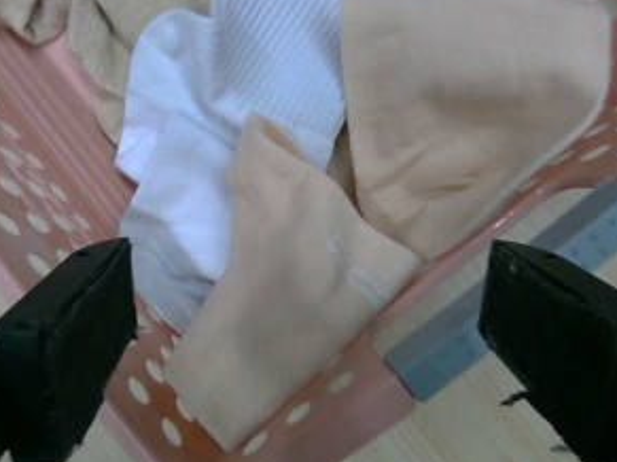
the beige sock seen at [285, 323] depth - 14.8 cm
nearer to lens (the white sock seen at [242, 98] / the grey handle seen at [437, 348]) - the grey handle
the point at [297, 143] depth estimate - 17.8 cm
